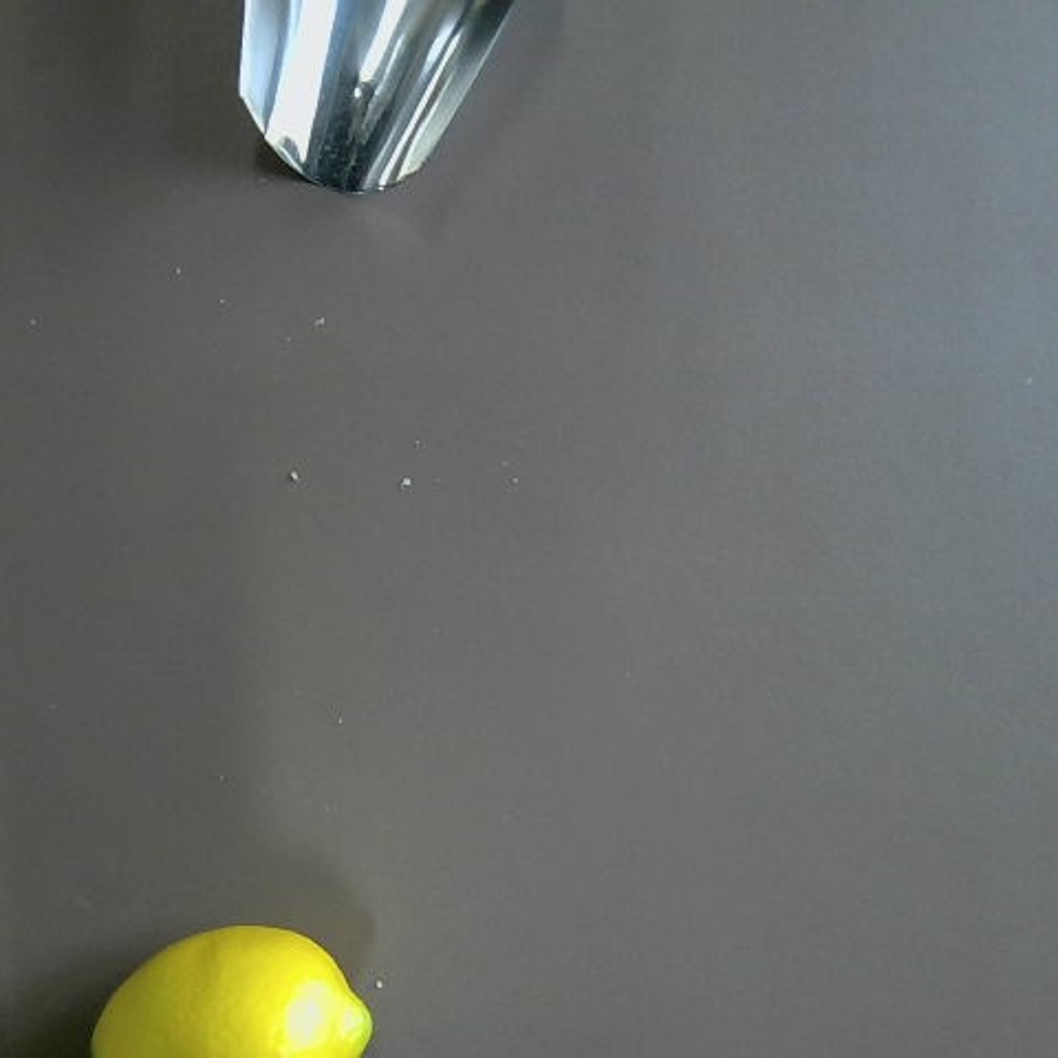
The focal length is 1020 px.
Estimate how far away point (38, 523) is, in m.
0.361
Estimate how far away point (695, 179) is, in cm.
35.9
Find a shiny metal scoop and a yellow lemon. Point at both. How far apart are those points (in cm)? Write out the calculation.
Shiny metal scoop: at (364, 91), depth ≈ 34.0 cm
Yellow lemon: at (241, 1003), depth ≈ 31.5 cm
Gap in the image plane ≈ 29.5 cm
Depth gap = 34.0 − 31.5 = 2.5 cm
Total distance = √(gap in the image plane² + depth gap²) = √(29.5² + 2.5²) = 29.6 cm
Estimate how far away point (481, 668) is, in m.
0.362
